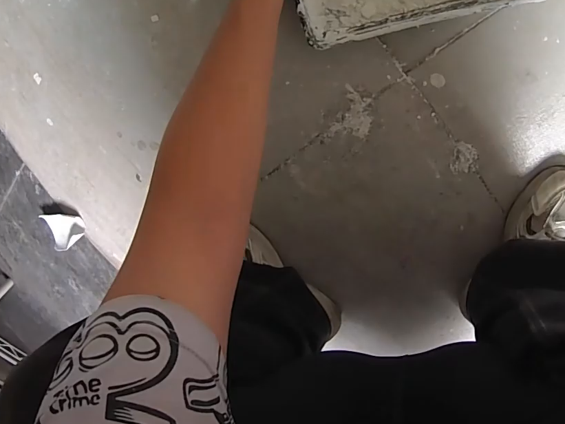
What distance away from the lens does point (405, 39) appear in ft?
1.452

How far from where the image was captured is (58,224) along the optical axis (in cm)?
74.2

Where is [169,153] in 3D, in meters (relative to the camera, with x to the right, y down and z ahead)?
(-0.083, -0.041, 0.299)

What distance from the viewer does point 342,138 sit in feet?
1.724

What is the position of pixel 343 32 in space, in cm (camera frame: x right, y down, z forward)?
(6.4, -19.8, 43.5)

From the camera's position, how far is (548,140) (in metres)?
0.461

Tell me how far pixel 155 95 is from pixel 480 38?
17.07 inches

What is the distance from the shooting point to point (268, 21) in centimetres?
34.5

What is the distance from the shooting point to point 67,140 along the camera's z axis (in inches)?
25.21

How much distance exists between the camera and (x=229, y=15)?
0.333 meters

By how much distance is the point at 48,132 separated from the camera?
644 millimetres

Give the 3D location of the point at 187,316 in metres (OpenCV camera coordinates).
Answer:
(-0.054, 0.058, 0.228)

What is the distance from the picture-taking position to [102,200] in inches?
27.11
